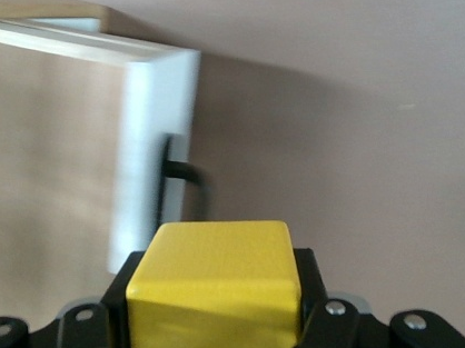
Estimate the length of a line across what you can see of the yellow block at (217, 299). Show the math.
Actual size: about 4.8 cm
Endpoints: (128, 299), (299, 299)
Apparent size = 299 - 128 = 171 px
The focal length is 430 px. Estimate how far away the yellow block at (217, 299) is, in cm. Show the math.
Depth = focal length * actual size / apparent size = 430 * 4.8 / 171 = 12.1 cm
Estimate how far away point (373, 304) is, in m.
0.436
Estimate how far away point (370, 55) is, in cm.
38.7
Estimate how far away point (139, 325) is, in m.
0.121
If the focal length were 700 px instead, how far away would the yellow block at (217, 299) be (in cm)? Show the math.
Depth = focal length * actual size / apparent size = 700 * 4.8 / 171 = 19.6 cm
